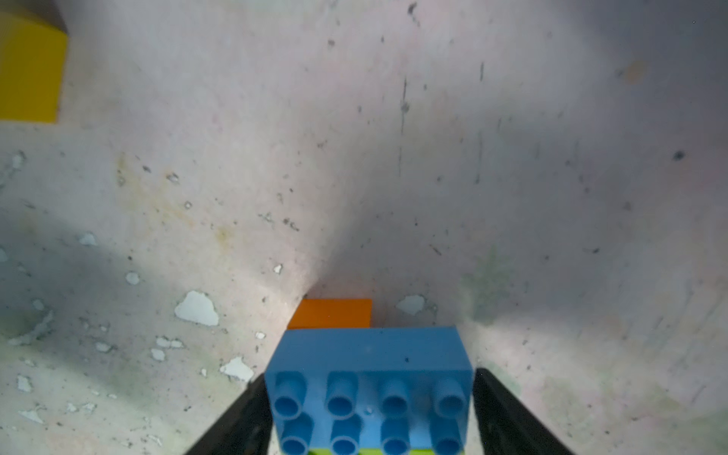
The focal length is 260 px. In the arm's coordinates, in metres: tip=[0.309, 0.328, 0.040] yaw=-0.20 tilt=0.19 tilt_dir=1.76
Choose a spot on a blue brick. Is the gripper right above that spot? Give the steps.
Blue brick: pixel (371, 351)
Going straight down, the gripper lands at: (369, 381)
Offset right in the picture ≈ 0.001 m
Offset up in the picture ≈ 0.015 m
Picture right, in the arm's axes = (cos(yaw), sin(yaw)) = (cos(-0.20), sin(-0.20)) = (0.980, -0.199)
Picture up, in the arm's axes = (-sin(yaw), cos(yaw)) = (0.199, 0.980)
Move = offset right * picture right + offset up * picture up = 0.001 * (0.980, -0.199) + 0.015 * (0.199, 0.980) = (0.004, 0.015) m
New position = tip + move = (0.309, 0.328) + (0.004, 0.015) = (0.313, 0.343) m
Length of the move = sqrt(0.004^2 + 0.015^2) = 0.016 m
Lined up (within 0.02 m)? 0.016 < 0.02, so yes
